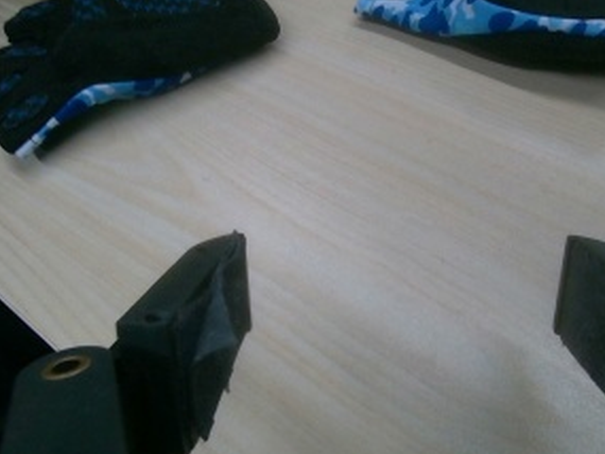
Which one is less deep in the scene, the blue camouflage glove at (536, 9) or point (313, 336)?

Point (313, 336)

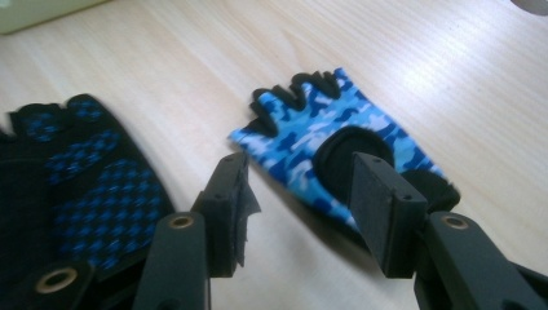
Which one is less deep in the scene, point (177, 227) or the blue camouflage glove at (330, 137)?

Point (177, 227)

